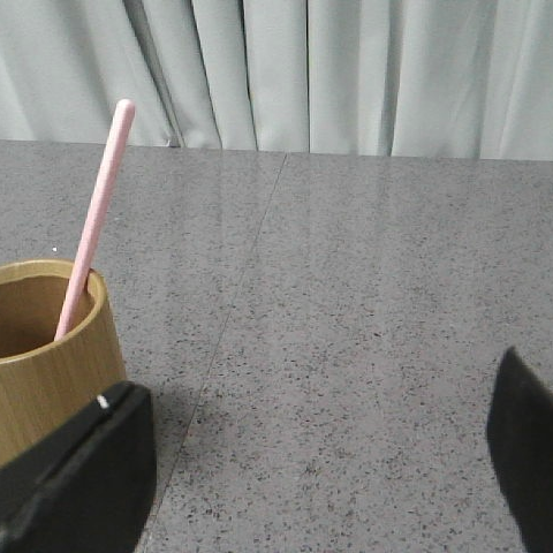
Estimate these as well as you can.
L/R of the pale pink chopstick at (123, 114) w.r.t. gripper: left
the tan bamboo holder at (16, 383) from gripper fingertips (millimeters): 190
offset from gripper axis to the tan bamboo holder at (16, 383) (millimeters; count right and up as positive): (-132, -67)
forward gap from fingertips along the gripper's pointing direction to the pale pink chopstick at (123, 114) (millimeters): 175
